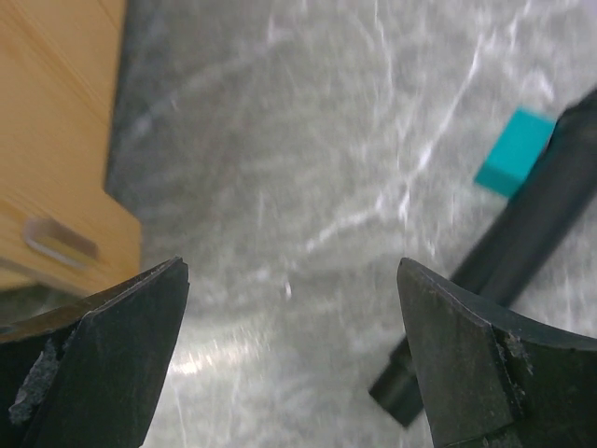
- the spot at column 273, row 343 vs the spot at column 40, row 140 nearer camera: spot at column 40, row 140
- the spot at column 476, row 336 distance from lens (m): 0.08
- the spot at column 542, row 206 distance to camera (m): 0.20
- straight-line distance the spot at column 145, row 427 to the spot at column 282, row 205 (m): 0.16
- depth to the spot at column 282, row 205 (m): 0.25
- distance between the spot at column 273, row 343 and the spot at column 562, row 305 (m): 0.16
